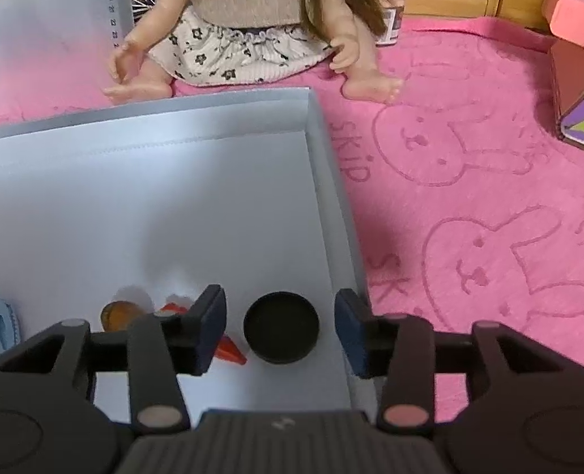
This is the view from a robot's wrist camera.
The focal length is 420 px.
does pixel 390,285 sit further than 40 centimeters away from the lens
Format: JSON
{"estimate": false}

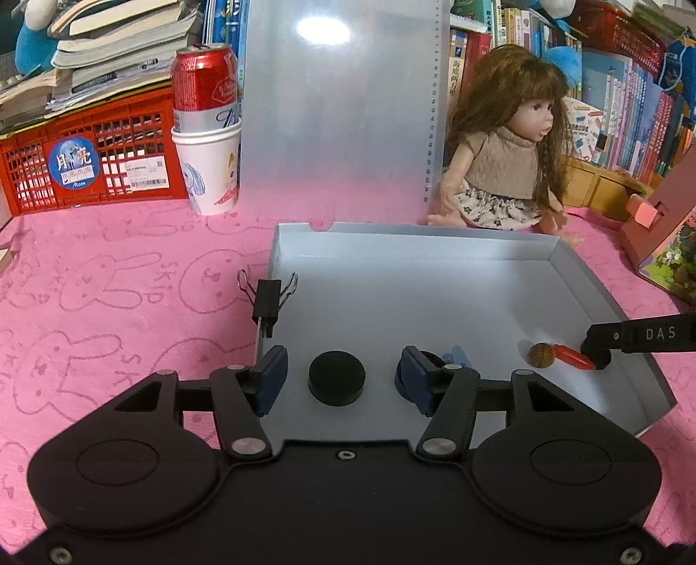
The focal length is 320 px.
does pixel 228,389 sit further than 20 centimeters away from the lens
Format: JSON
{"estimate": false}

